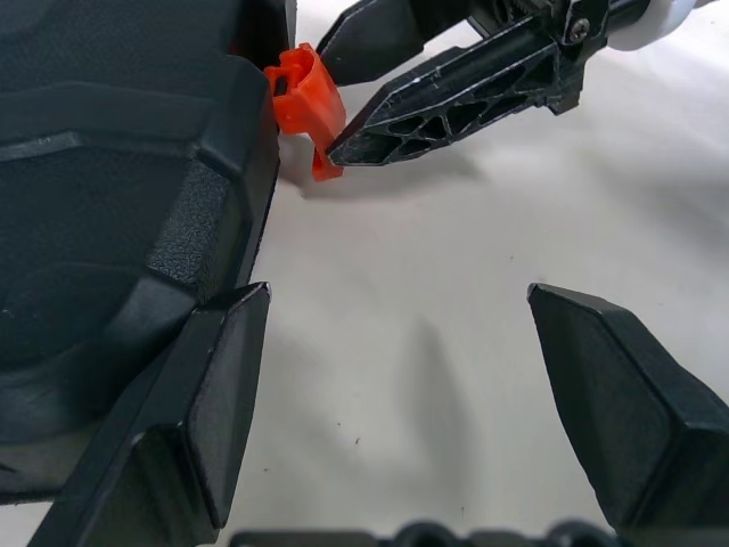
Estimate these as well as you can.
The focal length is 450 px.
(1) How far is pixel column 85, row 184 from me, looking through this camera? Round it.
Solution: 3in
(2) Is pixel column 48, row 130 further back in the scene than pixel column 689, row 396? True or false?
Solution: true
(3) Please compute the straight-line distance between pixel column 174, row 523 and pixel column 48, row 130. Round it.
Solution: 3in
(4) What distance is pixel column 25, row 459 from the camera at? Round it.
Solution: 3in
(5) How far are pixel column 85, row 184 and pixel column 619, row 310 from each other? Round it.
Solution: 4in
